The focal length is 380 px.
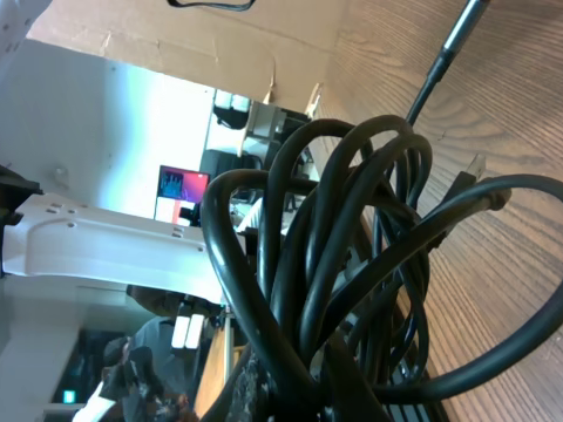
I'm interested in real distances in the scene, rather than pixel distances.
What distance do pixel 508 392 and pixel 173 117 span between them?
377.6cm

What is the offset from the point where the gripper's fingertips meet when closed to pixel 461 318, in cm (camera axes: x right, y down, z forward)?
(13.9, 5.3, 20.3)

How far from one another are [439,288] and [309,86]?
2.145 feet

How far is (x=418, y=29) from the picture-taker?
465 mm

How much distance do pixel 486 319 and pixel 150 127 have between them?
3.823 meters

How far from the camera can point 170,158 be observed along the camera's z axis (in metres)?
3.856

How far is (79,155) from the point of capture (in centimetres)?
384.4

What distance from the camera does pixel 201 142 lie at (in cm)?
379.5

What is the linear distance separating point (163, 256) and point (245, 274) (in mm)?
303

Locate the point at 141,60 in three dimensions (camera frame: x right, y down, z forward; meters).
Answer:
(-0.280, -0.304, 0.787)

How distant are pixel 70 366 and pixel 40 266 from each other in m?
3.994

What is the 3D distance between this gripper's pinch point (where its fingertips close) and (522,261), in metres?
0.222

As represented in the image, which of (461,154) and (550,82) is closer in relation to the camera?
(550,82)

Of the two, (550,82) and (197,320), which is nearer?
(550,82)

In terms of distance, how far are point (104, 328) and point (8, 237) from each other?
14.065 ft

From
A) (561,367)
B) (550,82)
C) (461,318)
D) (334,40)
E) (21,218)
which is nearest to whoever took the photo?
(561,367)

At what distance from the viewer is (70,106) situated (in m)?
3.615

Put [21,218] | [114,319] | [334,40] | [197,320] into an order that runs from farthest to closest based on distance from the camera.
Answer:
[114,319], [197,320], [334,40], [21,218]

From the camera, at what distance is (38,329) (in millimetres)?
3986

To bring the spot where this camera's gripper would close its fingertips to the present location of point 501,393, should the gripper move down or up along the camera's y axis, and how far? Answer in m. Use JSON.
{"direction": "down", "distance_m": 0.090}

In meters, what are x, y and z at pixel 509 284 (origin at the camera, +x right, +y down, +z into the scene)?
(0.162, 0.052, 0.257)

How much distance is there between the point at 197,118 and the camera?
3696 mm

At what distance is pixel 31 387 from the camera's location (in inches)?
139.98

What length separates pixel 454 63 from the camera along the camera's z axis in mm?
373

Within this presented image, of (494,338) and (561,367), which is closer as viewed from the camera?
(561,367)

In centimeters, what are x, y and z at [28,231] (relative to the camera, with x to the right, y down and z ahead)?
(-20.1, 1.6, 31.9)

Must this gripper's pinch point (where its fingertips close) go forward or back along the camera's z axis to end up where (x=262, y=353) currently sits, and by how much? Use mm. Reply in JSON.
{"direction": "back", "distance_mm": 28}
